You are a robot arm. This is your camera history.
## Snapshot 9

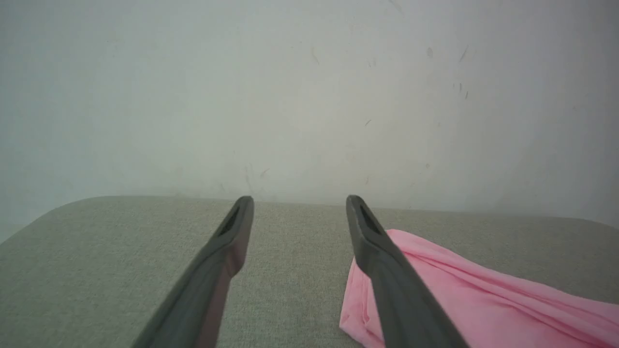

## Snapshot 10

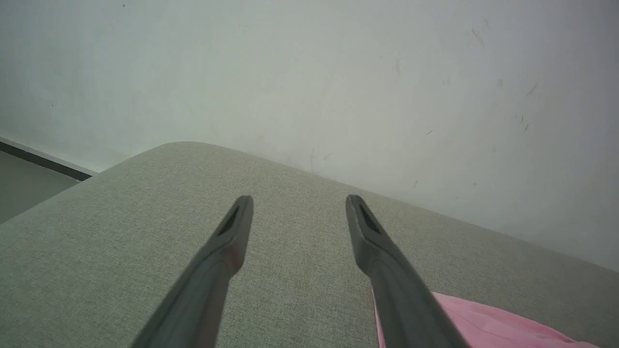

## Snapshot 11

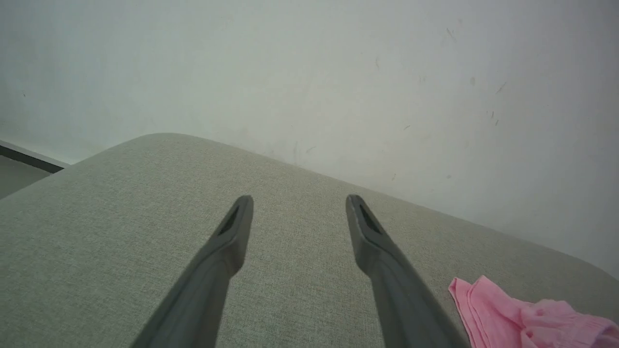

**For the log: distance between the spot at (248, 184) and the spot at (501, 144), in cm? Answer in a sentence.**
Measured point to point, the spot at (248, 184) and the spot at (501, 144) are 56.5 cm apart.

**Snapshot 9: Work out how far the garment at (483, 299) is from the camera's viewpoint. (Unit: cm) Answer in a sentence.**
From the lens, the garment at (483, 299) is about 21.9 cm away.

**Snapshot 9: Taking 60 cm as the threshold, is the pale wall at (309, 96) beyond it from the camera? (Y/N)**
N

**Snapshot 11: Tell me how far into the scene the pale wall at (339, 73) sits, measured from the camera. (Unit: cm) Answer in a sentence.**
From the lens, the pale wall at (339, 73) is about 51.5 cm away.

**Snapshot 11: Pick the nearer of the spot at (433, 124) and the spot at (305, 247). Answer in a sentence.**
Depth-wise, of the spot at (433, 124) and the spot at (305, 247), the nearer is the spot at (305, 247).

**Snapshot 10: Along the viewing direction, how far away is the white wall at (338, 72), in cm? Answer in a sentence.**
The white wall at (338, 72) appears at a camera distance of 50.4 cm.

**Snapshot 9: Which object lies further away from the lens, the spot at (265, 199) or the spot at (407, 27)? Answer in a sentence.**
Of the spot at (265, 199) and the spot at (407, 27), the camera is farther from the spot at (265, 199).

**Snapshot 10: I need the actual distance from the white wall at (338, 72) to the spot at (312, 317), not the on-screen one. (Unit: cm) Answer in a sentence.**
The distance of the white wall at (338, 72) from the spot at (312, 317) is about 45.2 cm.

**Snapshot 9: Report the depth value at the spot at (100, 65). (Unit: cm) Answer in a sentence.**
The spot at (100, 65) appears at a camera distance of 40.0 cm.

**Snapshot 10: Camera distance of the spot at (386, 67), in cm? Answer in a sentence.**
Relative to the camera, the spot at (386, 67) sits at a depth of 48.0 cm.

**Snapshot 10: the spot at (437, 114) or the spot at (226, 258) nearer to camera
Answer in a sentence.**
Depth-wise, of the spot at (437, 114) and the spot at (226, 258), the nearer is the spot at (226, 258).

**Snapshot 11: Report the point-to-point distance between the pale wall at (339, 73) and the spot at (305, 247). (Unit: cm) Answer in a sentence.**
The straight-line distance between the pale wall at (339, 73) and the spot at (305, 247) is 39.2 cm.

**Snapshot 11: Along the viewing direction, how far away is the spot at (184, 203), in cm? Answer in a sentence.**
In camera coordinates, the spot at (184, 203) has a depth of 29.2 cm.

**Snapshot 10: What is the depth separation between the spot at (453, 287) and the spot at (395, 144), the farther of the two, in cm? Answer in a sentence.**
The extra depth of the spot at (395, 144) over the spot at (453, 287) is 28.0 cm.

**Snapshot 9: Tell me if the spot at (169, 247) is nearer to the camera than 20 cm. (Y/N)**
N

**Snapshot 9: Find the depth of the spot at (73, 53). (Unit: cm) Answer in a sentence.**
The distance between the lens and the spot at (73, 53) is 38.8 cm.

